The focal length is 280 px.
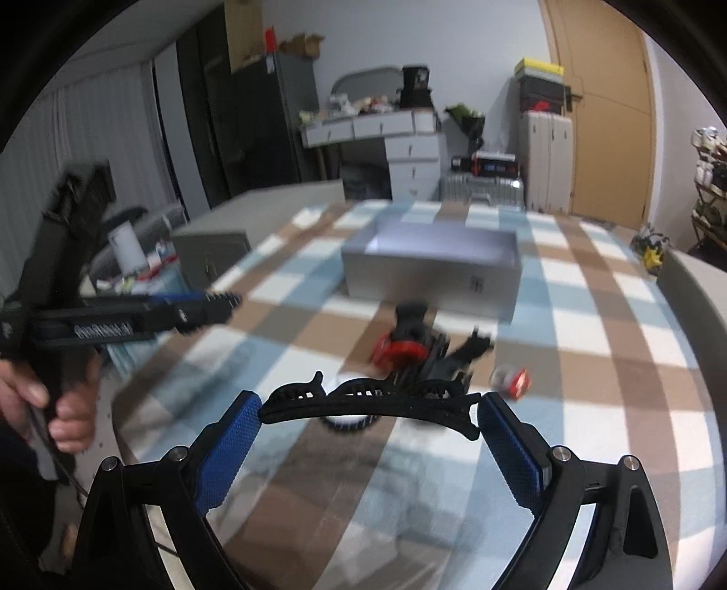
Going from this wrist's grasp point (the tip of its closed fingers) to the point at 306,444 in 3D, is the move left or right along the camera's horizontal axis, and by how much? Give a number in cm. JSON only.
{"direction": "left", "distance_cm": 4.8}

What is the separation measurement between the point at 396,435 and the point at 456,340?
0.360ft

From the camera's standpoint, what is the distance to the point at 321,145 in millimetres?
1778

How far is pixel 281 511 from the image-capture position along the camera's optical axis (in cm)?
14.3

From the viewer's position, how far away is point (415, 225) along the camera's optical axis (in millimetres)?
333

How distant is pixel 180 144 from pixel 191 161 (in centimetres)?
27.0

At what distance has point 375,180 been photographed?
1.88 meters

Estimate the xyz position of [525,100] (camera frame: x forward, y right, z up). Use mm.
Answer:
(1152, 950, 1330)

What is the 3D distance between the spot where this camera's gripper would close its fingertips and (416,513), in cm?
8.7

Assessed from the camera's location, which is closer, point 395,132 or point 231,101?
point 395,132

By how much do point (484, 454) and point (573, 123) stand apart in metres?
2.29

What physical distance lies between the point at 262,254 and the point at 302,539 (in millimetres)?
455

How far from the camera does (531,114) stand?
104.1cm

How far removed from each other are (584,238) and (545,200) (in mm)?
1236

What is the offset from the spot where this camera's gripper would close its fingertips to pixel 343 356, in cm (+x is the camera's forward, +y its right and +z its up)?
(12.2, -2.6, -0.1)

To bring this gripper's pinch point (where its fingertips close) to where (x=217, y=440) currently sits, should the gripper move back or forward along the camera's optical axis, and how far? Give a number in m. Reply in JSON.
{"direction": "back", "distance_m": 0.056}

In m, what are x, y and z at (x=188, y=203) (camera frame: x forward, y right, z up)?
(2.498, -2.080, 1.273)

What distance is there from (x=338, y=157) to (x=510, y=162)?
1.45 m

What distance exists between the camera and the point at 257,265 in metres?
0.44

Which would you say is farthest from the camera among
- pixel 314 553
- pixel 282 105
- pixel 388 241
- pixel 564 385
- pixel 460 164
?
pixel 282 105

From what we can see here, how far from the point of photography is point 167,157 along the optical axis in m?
2.10

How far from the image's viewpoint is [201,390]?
0.23 meters

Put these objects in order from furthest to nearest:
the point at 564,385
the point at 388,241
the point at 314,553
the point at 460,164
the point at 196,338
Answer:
the point at 460,164 → the point at 388,241 → the point at 196,338 → the point at 564,385 → the point at 314,553

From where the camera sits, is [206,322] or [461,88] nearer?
[206,322]

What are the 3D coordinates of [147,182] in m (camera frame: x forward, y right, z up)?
(2.241, -2.655, 1.585)

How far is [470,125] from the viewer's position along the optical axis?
144.8 centimetres
